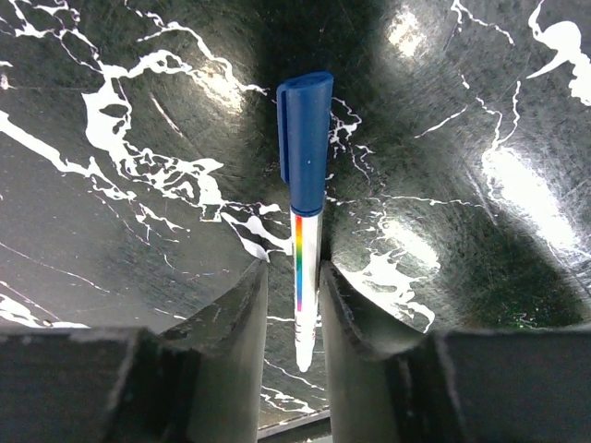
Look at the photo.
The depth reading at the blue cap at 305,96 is 0.089 m.
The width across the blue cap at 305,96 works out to 0.014 m.
